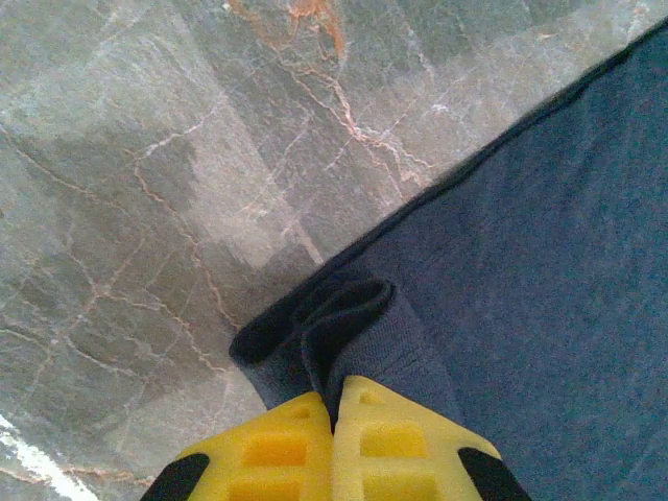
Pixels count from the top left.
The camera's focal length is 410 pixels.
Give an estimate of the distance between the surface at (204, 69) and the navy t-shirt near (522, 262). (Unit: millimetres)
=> About 129 millimetres apart.
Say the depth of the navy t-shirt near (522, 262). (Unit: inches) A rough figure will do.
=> It's roughly 6 inches from the lens.
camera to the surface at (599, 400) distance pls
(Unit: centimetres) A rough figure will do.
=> About 19 centimetres.
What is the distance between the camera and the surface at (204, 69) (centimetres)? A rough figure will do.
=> Roughly 10 centimetres from the viewpoint.
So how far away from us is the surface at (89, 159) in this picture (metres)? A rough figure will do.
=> 0.09 metres.
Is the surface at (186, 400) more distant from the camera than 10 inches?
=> no
